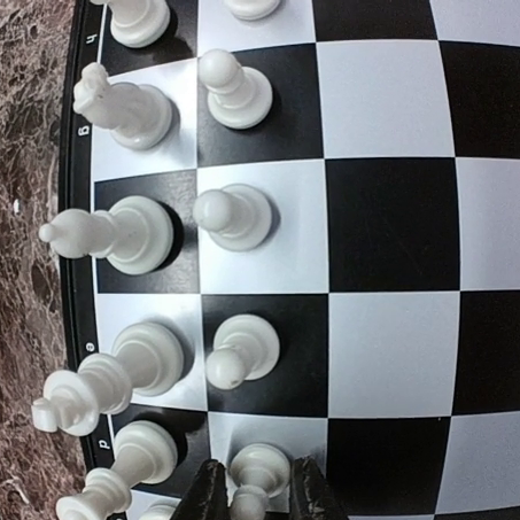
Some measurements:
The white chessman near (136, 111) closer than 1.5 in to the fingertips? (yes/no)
no
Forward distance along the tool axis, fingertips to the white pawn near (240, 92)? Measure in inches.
1.2 in
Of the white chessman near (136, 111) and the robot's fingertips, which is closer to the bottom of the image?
the robot's fingertips
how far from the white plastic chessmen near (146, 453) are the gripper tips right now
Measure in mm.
30 mm
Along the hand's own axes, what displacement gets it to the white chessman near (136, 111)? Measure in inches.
left 1.1 in, up 3.4 in, forward 1.1 in
